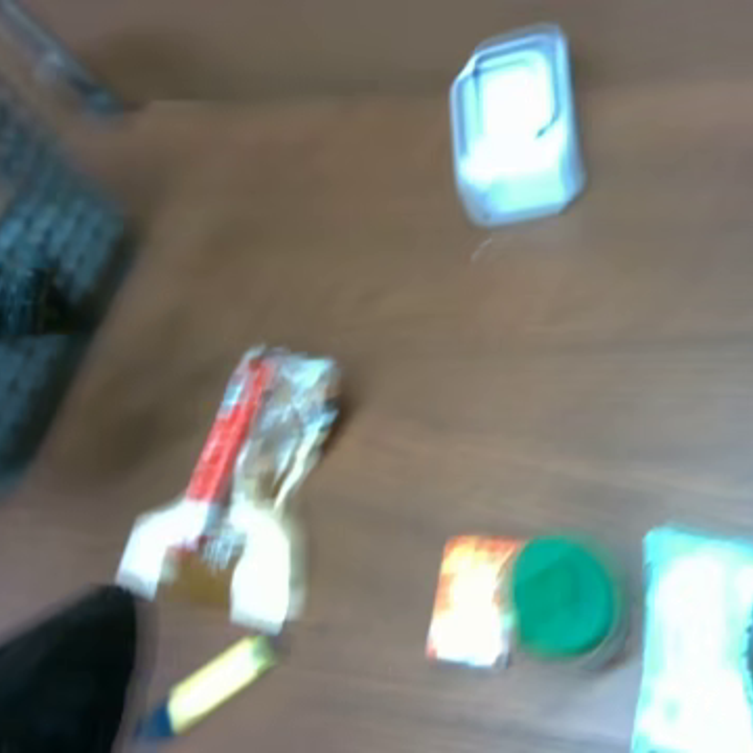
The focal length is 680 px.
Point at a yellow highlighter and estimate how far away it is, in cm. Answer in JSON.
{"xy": [233, 670], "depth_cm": 50.8}
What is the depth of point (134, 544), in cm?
60.4
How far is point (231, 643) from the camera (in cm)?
52.6
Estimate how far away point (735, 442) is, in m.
0.452
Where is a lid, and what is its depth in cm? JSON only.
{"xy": [563, 584], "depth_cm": 37.2}
